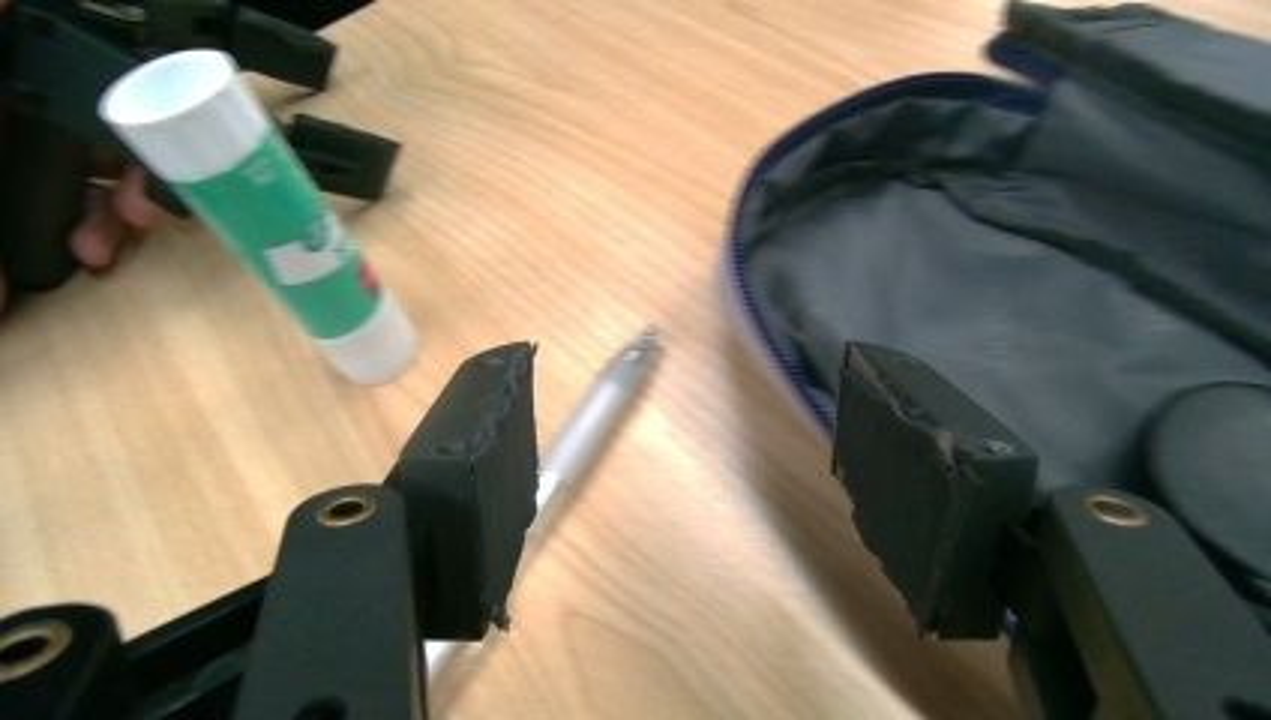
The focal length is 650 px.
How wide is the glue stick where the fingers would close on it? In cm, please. 2.5 centimeters
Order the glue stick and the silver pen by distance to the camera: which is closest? The glue stick
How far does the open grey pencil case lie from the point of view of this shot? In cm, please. 17.8 centimeters
